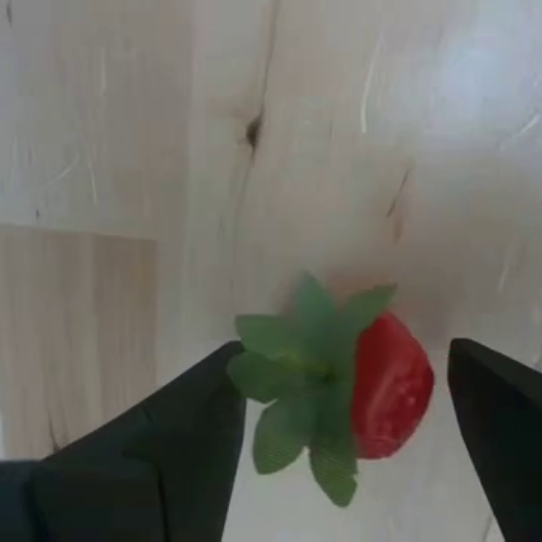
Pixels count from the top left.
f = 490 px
Question: fingers to the red strawberry how far
a. 0.016 meters
b. 0.129 meters
c. 0.032 meters
d. 0.065 meters
Answer: a. 0.016 meters

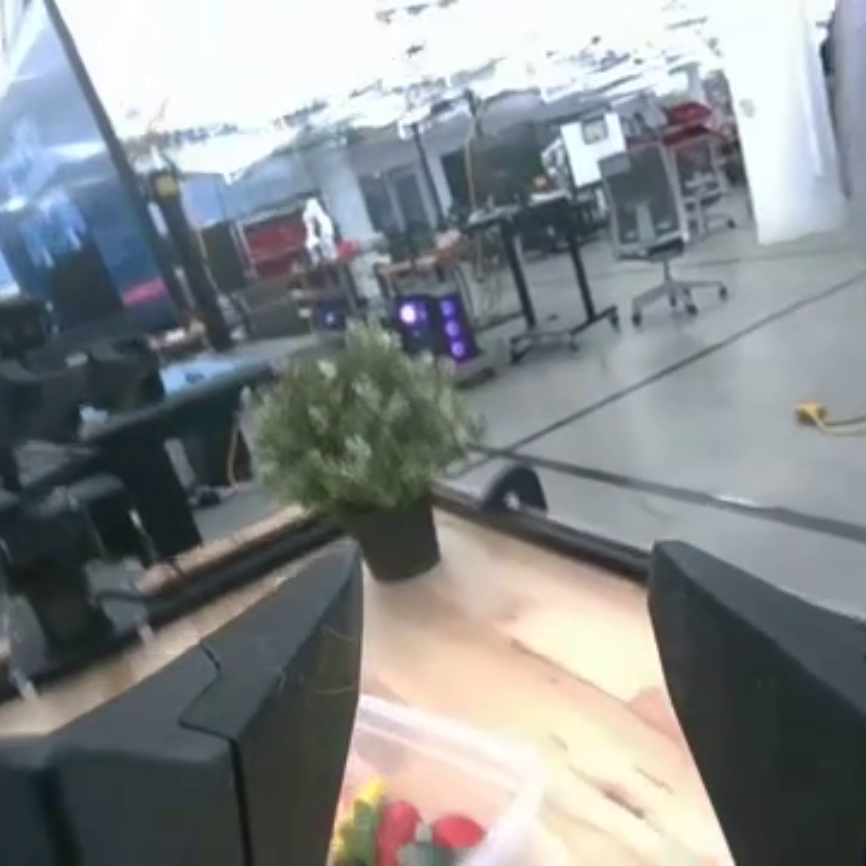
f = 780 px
Question: fingers to the red strawberry at (455, 828) how far
a. 0.425 meters
b. 0.293 meters
c. 0.202 meters
Answer: b. 0.293 meters

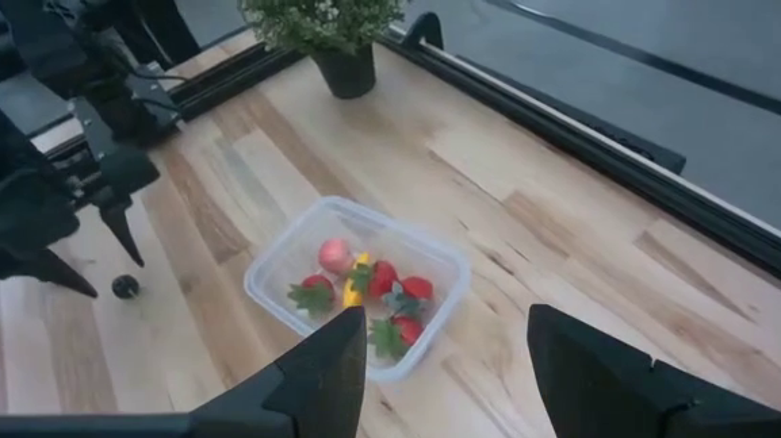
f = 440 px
Question: fingers to the red strawberry at (409, 325) how far
a. 1.341 meters
b. 0.432 meters
c. 0.246 meters
d. 0.761 meters
Answer: c. 0.246 meters

